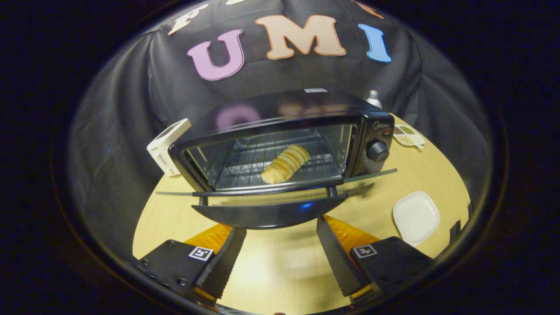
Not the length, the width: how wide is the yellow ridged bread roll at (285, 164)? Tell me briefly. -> About 4.1 centimeters, judging by the image.
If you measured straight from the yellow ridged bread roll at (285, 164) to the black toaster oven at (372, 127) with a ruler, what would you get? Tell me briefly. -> 14.2 centimeters
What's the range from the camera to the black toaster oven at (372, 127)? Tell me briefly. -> The depth is 14.7 centimeters.
